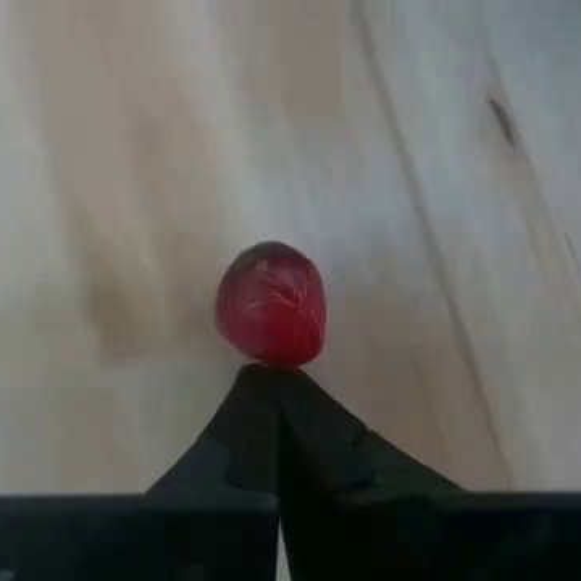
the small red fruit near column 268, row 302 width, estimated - 22mm
